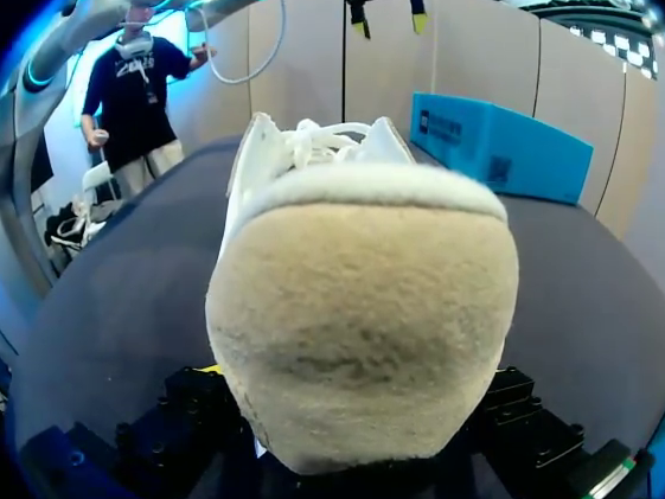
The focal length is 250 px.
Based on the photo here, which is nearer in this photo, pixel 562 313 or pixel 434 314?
pixel 434 314

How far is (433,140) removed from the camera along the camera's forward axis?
465mm

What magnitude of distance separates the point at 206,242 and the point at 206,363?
142 millimetres

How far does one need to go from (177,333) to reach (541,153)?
0.522 meters

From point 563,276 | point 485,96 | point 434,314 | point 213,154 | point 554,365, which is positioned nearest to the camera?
point 434,314

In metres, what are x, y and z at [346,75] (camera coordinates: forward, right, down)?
(1.291, 0.066, -1.101)

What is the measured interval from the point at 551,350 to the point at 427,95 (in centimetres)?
55.1

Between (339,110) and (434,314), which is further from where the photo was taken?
(339,110)

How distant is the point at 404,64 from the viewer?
1274 mm

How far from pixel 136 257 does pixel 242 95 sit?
188.8cm

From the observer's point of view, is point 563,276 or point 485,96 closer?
point 563,276

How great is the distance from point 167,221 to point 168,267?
11.7cm

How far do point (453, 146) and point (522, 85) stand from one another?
1.703 metres

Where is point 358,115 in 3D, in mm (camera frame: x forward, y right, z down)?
(1464, 156, -882)

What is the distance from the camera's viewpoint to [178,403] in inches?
2.20

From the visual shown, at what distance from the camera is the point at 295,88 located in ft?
4.745

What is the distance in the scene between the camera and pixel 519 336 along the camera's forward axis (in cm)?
13.0

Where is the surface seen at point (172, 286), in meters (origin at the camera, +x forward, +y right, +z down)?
(0.185, -0.141, 0.029)

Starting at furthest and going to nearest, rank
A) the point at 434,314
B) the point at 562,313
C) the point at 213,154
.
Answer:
the point at 213,154
the point at 562,313
the point at 434,314

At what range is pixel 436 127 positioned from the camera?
0.440m

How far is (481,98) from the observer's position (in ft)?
4.325

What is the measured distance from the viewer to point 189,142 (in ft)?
5.834

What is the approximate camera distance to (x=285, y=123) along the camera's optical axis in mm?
1626
